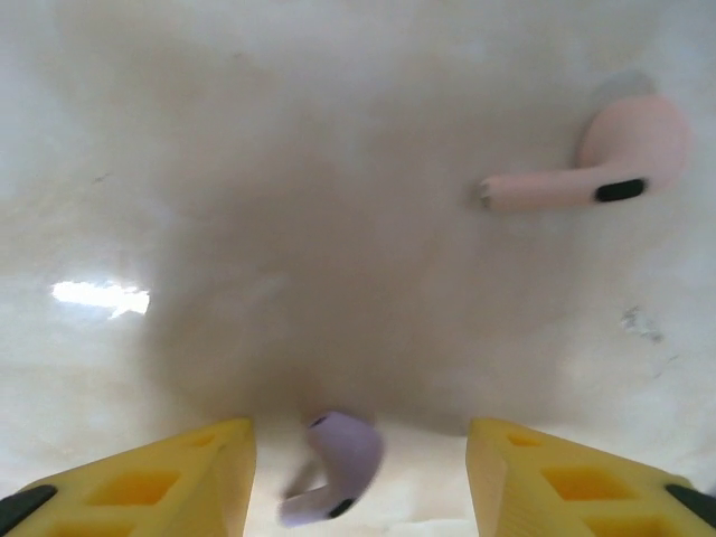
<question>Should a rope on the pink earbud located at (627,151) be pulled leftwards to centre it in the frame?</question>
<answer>Yes</answer>
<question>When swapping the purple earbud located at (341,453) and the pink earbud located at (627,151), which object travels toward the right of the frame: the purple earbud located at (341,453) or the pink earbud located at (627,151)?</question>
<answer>The purple earbud</answer>
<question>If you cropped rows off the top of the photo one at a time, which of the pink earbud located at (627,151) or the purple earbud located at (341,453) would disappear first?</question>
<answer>The pink earbud</answer>
